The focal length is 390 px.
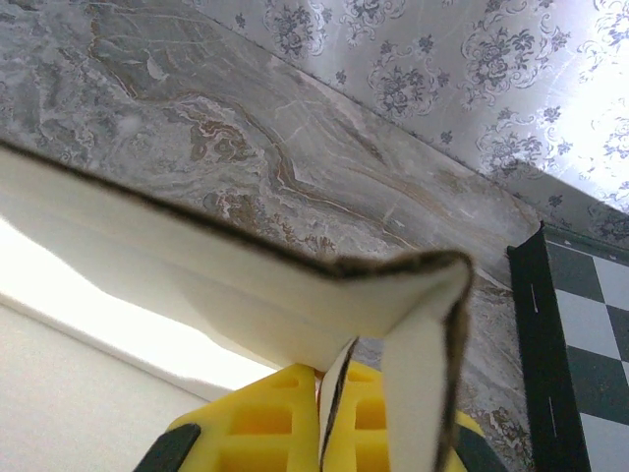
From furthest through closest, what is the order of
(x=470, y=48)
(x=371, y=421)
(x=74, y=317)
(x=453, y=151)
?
(x=453, y=151), (x=470, y=48), (x=74, y=317), (x=371, y=421)

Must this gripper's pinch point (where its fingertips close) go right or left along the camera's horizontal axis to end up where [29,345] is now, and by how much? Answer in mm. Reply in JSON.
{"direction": "left", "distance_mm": 149}

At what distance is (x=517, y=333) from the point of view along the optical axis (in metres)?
0.281

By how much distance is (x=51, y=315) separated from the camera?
0.202 meters

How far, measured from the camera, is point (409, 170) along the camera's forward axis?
0.345 metres

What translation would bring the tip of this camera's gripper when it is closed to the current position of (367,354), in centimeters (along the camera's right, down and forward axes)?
(3.2, 4.0, 15.1)

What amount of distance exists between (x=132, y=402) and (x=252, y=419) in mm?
158

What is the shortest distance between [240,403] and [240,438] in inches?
0.45

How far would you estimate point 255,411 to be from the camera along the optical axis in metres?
0.072

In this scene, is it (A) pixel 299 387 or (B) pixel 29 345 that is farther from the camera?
(B) pixel 29 345

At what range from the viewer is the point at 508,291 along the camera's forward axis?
0.986ft

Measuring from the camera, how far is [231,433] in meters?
0.064

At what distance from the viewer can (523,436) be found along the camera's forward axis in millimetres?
241

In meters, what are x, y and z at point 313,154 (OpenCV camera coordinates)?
(-0.002, -0.069, 0.325)

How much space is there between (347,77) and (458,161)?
5.33 inches

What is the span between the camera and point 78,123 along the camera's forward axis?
0.281 m

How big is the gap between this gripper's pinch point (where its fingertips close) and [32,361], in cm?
17.9

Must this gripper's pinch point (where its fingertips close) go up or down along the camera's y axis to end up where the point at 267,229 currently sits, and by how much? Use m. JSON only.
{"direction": "up", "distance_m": 0.040}

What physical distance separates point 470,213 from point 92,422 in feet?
1.010

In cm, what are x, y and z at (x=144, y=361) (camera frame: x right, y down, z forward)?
(-9.0, 6.6, 20.2)

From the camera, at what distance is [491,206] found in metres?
0.348

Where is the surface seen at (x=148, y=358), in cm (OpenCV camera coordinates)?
(-8.8, 6.5, 20.2)

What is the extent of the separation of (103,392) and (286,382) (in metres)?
0.161

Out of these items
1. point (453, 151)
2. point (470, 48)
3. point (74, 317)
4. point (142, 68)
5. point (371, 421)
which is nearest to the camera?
point (371, 421)

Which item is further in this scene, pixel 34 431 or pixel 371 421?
pixel 34 431

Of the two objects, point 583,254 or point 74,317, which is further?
point 583,254

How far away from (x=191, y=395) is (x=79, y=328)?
0.227ft
